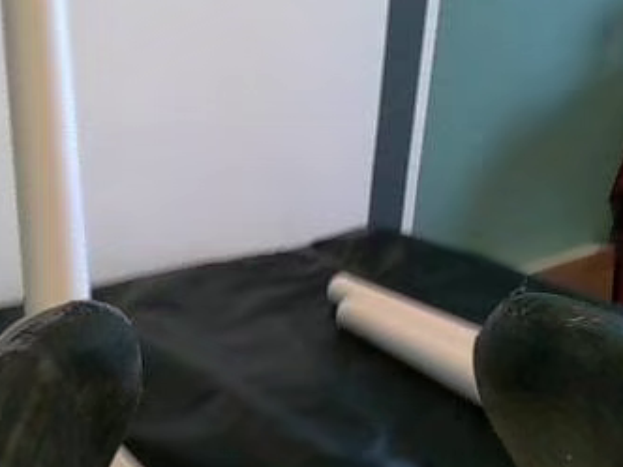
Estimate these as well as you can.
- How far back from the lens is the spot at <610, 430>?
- 7.4cm
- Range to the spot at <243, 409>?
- 55.4cm
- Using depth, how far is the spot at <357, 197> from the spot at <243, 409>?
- 44.9cm
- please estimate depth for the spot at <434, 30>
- 107.6cm
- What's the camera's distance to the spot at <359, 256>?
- 90.0cm
